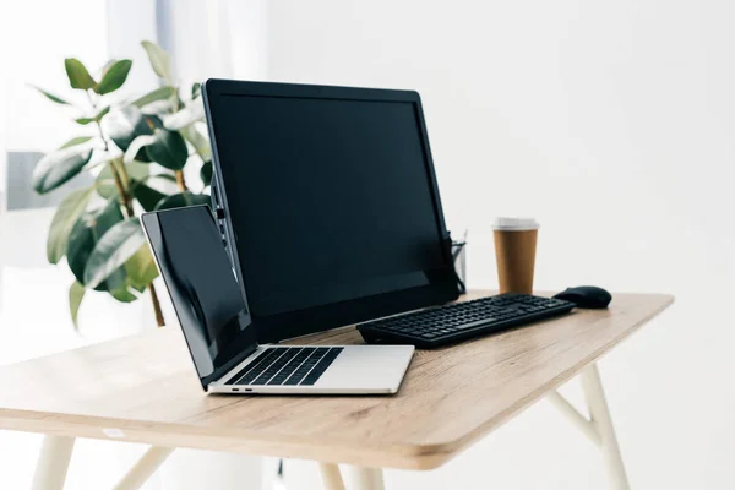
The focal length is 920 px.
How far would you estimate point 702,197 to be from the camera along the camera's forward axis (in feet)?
7.69

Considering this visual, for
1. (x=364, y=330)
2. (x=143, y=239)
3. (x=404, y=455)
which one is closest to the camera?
(x=404, y=455)

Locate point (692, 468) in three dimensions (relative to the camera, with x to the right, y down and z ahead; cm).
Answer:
(85, 58, 241)

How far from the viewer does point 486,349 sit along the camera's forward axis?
121 centimetres

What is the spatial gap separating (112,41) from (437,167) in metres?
0.96

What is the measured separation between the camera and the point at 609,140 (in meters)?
2.43

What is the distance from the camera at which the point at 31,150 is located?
7.21ft

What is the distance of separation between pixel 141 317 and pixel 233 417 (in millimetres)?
1785

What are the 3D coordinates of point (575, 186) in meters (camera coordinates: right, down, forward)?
(0.56, -0.16, 2.48)

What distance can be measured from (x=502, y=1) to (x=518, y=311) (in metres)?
1.33

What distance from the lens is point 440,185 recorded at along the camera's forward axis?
2625 millimetres

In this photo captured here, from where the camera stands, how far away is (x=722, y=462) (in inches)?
93.7

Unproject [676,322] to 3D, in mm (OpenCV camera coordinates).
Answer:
(802, 202, 2395)

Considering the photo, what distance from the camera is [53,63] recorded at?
227 centimetres

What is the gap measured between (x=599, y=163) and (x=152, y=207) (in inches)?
45.7

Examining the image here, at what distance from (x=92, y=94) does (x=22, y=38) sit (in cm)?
29

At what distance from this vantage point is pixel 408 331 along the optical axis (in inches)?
49.8

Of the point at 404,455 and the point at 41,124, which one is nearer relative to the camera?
the point at 404,455

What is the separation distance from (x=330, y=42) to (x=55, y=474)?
73.8 inches

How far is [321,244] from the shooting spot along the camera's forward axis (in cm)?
140

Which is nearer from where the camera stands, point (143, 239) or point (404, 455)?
point (404, 455)

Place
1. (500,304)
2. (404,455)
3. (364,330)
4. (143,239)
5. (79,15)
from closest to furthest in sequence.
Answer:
1. (404,455)
2. (364,330)
3. (500,304)
4. (143,239)
5. (79,15)

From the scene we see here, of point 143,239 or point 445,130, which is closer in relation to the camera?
point 143,239
